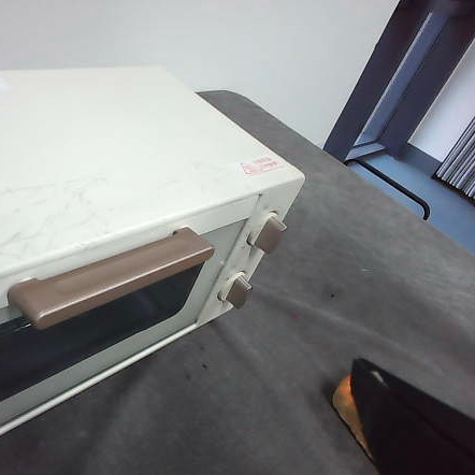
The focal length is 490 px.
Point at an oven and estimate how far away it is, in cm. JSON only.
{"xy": [39, 173], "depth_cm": 30.7}
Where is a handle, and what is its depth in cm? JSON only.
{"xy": [111, 275], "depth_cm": 27.7}
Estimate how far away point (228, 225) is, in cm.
38.6
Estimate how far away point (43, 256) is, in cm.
25.6
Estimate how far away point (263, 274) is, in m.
0.655
